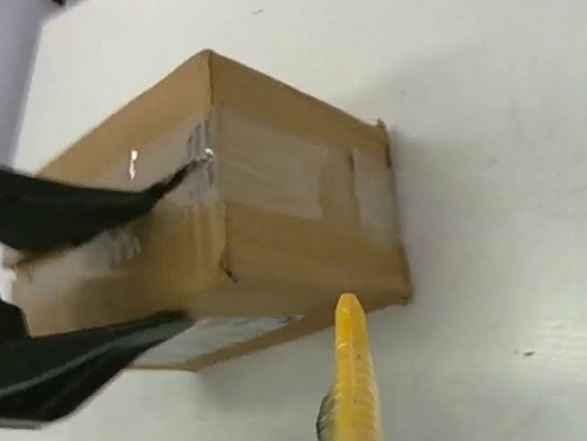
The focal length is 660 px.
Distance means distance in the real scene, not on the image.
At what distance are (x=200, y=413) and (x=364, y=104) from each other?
24.0 cm

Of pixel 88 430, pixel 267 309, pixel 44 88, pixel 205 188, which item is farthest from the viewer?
pixel 44 88

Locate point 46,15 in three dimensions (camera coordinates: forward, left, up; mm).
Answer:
(839, 298, 247)

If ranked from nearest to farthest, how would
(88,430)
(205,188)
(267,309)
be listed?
1. (205,188)
2. (267,309)
3. (88,430)

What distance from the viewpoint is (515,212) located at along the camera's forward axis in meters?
0.307

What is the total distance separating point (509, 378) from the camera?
29.2 cm

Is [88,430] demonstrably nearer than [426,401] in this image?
No

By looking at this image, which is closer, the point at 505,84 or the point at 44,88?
the point at 505,84

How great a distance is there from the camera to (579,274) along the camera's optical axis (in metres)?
0.277

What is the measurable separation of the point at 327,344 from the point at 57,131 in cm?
47.9

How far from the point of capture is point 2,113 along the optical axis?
2.873ft

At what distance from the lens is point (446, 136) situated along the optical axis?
13.64 inches

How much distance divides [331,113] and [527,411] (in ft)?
0.560

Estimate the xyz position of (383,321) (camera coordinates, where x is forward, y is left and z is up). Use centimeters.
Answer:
(35.5, -4.9, -5.5)

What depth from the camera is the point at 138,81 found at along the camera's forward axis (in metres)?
0.622

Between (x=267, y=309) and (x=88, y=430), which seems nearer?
(x=267, y=309)

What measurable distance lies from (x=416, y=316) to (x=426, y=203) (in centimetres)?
6.0

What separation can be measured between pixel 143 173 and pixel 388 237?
126 millimetres

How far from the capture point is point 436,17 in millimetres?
368

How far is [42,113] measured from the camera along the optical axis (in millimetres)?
782

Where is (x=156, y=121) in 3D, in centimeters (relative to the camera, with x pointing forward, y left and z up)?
(30.0, 6.0, 4.3)

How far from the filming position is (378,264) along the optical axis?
0.326 m

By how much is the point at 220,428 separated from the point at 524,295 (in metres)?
0.238
